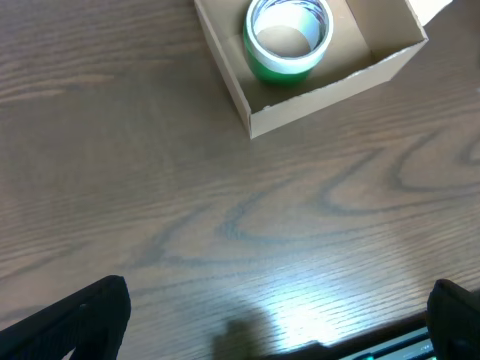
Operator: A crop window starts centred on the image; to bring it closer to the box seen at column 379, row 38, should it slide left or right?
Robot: Right.
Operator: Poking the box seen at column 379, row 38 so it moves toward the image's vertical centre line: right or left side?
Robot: Right.
